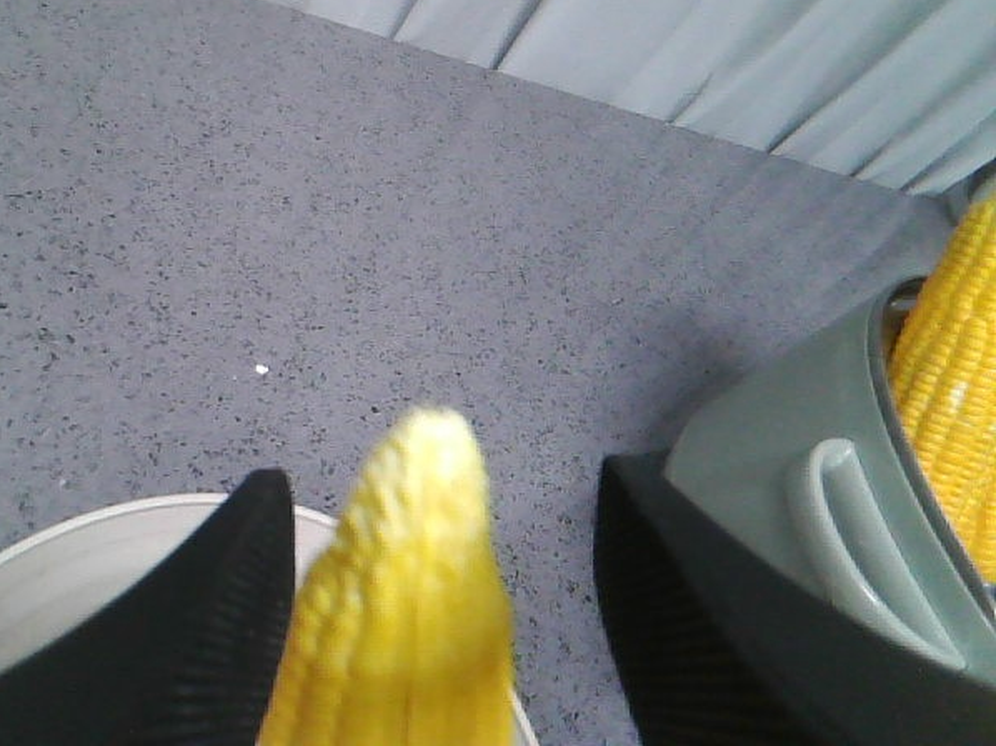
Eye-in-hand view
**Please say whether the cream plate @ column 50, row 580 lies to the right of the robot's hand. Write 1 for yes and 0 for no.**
0

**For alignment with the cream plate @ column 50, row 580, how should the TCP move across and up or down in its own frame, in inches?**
Move 4.1 inches left and 3.1 inches down.

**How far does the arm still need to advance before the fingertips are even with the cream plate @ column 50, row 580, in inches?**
Looks like 3.3 inches.

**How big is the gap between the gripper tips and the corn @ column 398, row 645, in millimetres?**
Distance is 25 millimetres.

